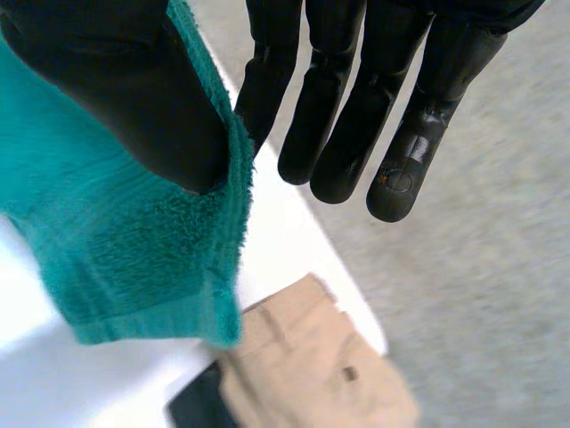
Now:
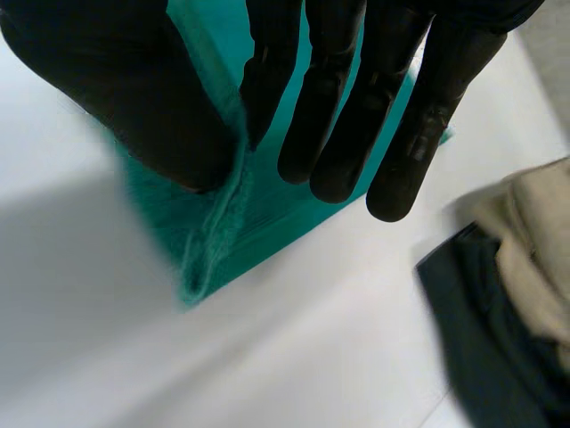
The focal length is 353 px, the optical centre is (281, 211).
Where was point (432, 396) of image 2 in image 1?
out of view
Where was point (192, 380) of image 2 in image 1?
out of view
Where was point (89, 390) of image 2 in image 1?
out of view
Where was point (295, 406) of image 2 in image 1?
out of view
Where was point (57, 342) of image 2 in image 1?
out of view
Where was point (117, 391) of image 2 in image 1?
out of view
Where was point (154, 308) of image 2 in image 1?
out of view
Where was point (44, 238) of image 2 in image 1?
out of view
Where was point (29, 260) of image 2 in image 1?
out of view
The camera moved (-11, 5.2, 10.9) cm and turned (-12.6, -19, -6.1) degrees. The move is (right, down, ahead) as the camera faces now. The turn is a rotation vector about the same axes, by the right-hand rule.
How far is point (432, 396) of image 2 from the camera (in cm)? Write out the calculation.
Same point in image 1: out of view, so can't triangulate
Estimated depth: about 27.1 cm
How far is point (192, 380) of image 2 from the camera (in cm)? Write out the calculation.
Same point in image 1: out of view, so can't triangulate
Estimated depth: about 18.3 cm
